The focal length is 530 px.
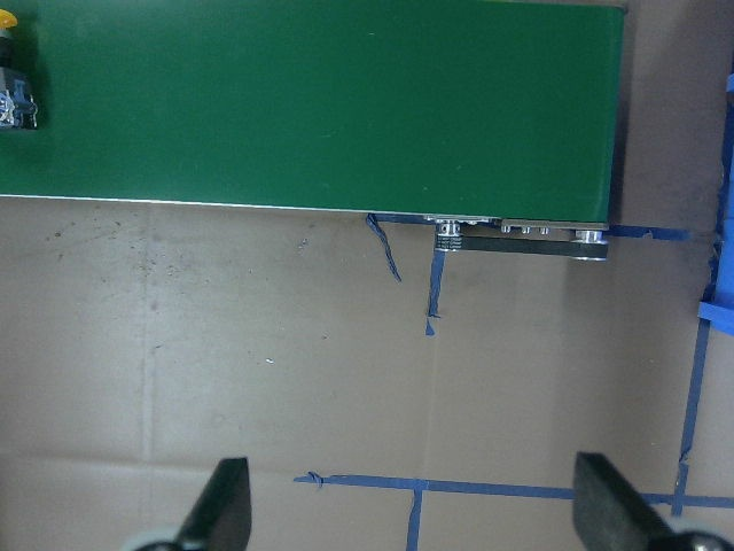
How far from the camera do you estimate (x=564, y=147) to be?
1.247 feet

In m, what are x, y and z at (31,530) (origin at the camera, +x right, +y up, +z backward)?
(-0.319, -0.241, -0.489)

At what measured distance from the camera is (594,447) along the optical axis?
0.48 metres

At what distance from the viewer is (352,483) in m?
0.48

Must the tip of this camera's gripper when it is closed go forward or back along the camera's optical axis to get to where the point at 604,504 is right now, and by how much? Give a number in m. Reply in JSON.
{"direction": "back", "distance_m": 0.034}

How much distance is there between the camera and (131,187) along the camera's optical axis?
0.38 metres

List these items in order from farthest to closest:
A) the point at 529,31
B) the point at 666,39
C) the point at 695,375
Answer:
1. the point at 695,375
2. the point at 666,39
3. the point at 529,31

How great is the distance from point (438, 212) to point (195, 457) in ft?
1.02

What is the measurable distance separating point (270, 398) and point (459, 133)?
279 millimetres

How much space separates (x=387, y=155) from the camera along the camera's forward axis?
381 millimetres

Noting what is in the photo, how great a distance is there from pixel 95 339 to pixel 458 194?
0.34 meters

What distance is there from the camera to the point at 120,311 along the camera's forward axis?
1.530ft

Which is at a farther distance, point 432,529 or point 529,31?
point 432,529

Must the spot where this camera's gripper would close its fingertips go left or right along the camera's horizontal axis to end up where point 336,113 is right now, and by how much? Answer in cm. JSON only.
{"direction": "left", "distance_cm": 3.7}

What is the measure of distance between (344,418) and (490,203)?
231 mm

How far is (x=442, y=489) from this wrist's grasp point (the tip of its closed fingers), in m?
0.35

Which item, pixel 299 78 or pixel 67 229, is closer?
pixel 299 78

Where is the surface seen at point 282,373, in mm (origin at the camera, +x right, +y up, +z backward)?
(-81, -90, -472)

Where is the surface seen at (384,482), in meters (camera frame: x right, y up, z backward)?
(0.010, -0.191, -0.481)

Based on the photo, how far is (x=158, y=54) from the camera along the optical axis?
376 millimetres

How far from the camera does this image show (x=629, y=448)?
47.6 cm

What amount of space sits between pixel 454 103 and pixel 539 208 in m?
0.10

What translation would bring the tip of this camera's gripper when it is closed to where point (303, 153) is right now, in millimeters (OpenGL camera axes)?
(-62, 145, -222)

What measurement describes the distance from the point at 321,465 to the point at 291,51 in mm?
348

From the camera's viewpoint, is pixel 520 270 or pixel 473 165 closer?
pixel 473 165

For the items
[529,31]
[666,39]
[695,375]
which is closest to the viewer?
[529,31]

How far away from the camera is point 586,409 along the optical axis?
0.47 m
